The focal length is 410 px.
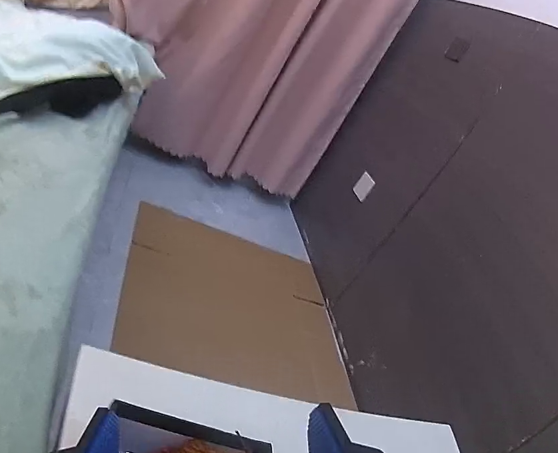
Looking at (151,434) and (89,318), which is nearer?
(151,434)

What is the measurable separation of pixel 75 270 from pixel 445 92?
4.172ft

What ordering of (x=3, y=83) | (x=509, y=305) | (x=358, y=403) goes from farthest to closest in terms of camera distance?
(x=358, y=403) > (x=509, y=305) > (x=3, y=83)

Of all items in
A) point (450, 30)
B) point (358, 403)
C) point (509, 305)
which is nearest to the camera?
point (509, 305)

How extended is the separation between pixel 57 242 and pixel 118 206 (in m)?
0.944

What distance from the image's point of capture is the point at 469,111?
1129 millimetres

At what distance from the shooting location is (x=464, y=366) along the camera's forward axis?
2.792 ft

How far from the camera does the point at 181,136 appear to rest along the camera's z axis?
5.366 ft

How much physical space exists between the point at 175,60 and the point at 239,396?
1.438 metres

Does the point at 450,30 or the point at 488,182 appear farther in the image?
the point at 450,30

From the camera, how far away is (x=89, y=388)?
255 millimetres

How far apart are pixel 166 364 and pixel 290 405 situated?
0.597m

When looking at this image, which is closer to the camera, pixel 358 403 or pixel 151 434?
pixel 151 434

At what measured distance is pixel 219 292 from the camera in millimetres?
1172

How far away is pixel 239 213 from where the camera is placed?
1652 mm

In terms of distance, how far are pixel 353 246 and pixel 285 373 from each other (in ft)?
1.803

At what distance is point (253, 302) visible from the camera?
1.225 m

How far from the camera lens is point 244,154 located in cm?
170.4

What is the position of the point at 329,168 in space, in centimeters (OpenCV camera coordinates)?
(21.8, -25.4, 175.7)

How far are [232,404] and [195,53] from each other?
142.7cm

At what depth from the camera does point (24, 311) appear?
27.7 cm

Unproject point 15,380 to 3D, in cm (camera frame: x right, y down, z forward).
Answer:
(-18.3, 10.2, 22.7)

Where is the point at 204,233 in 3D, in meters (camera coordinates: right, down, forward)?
(-0.254, 0.022, 1.393)
